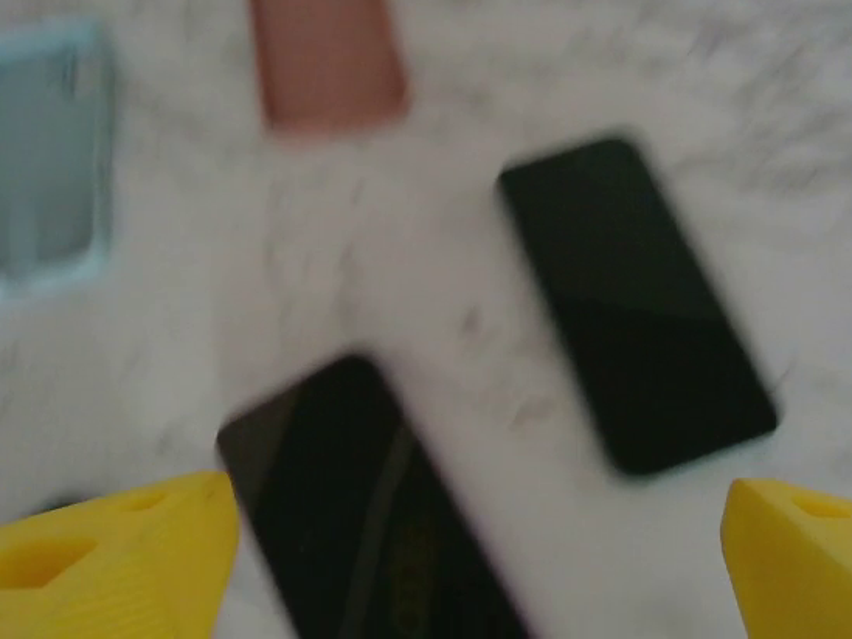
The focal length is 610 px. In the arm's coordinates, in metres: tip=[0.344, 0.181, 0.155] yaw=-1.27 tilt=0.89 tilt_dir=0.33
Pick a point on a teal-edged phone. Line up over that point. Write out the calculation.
Teal-edged phone: pixel (45, 72)
Spot straight below the gripper: (496, 545)
Error right in the image ≈ -0.239 m
Error up in the image ≈ 0.229 m
Image right, in the arm's axes = (cos(yaw), sin(yaw)) = (cos(-1.27), sin(-1.27)) = (0.296, -0.955)
Image up, in the arm's axes = (-sin(yaw), cos(yaw)) = (0.955, 0.296)
Move = error right × image right + error up × image up = -0.239 × (0.296, -0.955) + 0.229 × (0.955, 0.296) = (0.148, 0.296) m
Goal = tip + move = (0.344, 0.181) + (0.148, 0.296) = (0.492, 0.477) m
Length of the move = √(0.148² + 0.296²) = 0.331 m
Already lined up (within 0.02 m)? 0.331 ≥ 0.02, so no
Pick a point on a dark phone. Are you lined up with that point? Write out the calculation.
Dark phone: pixel (672, 390)
Spot straight below the gripper: (496, 545)
Error right in the image ≈ 0.068 m
Error up in the image ≈ 0.054 m
Image right, in the arm's axes = (cos(yaw), sin(yaw)) = (cos(-1.27), sin(-1.27)) = (0.296, -0.955)
Image up, in the arm's axes = (-sin(yaw), cos(yaw)) = (0.955, 0.296)
Move = error right × image right + error up × image up = 0.068 × (0.296, -0.955) + 0.054 × (0.955, 0.296) = (0.072, -0.049) m
Goal = tip + move = (0.344, 0.181) + (0.072, -0.049) = (0.416, 0.132) m
Length of the move = √(0.072² + (-0.049)²) = 0.087 m
Lined up (within 0.02 m)? 0.087 ≥ 0.02, so no
